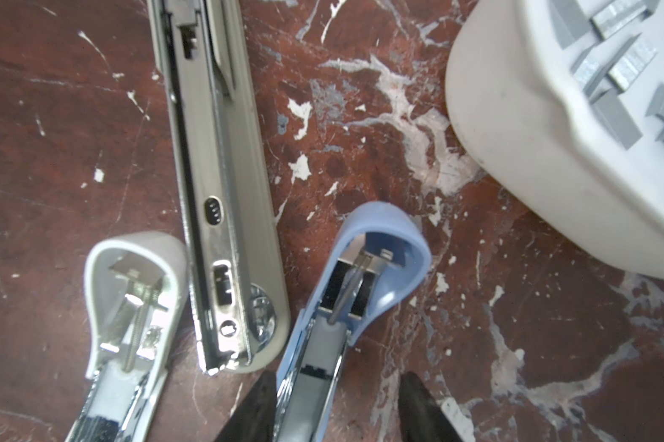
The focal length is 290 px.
1. Is the claim 'the staples at column 615, row 14 is not on the left side of the photo' correct?
yes
2. In the camera image, if the gripper moves a little to the right, is it moving away from or toward the staples at column 615, row 14?
toward
